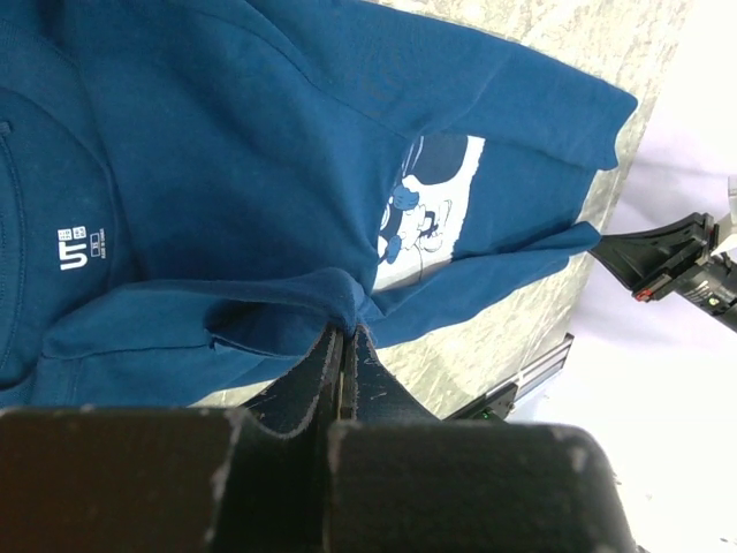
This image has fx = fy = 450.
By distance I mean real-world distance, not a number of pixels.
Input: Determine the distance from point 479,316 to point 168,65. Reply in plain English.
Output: roughly 42.3cm
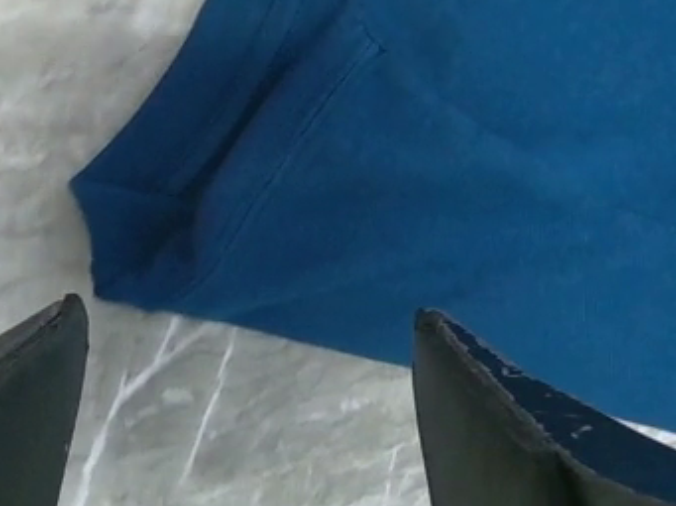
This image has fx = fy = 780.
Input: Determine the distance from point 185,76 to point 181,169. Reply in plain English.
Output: roughly 2.6cm
